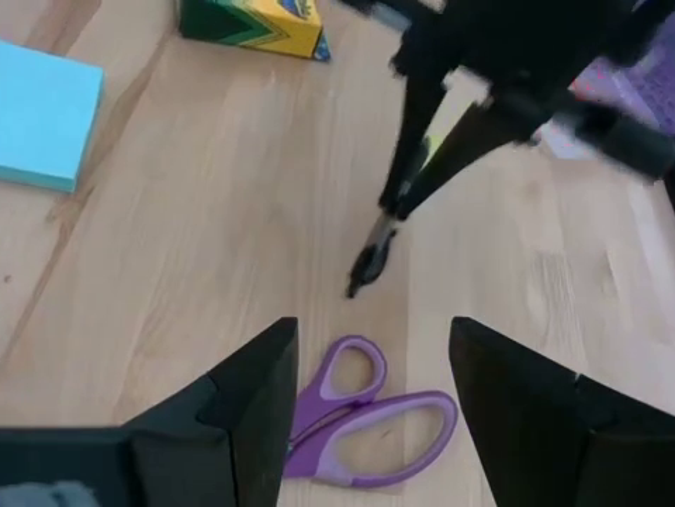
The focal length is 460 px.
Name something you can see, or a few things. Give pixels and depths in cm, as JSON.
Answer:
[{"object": "scissors", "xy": [363, 414], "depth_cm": 23.0}]

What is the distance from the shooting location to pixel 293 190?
28.6 cm

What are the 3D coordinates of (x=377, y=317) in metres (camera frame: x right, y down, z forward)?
(0.023, 0.037, 0.266)

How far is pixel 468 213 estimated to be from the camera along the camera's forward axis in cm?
33.9

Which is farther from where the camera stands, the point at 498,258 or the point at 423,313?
the point at 498,258

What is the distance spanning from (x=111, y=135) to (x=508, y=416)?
0.253 m

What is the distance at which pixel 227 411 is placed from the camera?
0.062 metres

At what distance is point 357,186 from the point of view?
1.012ft

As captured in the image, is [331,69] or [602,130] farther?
[331,69]

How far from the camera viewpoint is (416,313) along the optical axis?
0.913 ft

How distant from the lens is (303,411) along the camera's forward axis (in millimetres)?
217

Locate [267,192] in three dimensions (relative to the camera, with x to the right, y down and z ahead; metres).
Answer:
(-0.042, -0.037, 0.277)

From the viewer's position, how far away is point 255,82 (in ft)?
1.041

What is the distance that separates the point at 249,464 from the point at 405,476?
184 mm

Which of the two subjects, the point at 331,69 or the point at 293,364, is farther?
the point at 331,69

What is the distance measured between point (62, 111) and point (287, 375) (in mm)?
220

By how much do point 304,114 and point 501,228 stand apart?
168 mm

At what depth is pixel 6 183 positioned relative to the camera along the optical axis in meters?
0.219
